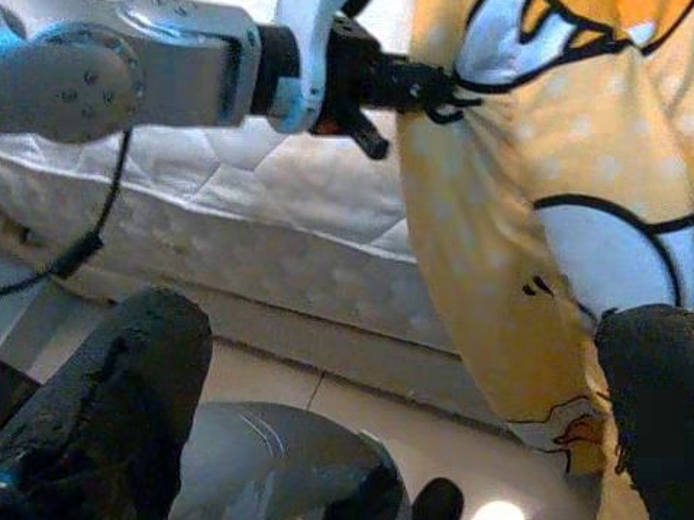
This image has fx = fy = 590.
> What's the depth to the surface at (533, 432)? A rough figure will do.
53 cm
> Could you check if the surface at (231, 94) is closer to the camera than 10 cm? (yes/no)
No
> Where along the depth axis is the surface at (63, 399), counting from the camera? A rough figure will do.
7 cm
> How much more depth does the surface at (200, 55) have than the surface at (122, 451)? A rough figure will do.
20 cm
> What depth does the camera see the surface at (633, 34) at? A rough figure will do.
32 cm
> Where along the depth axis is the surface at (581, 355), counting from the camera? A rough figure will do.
41 cm
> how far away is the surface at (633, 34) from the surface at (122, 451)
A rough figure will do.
34 cm
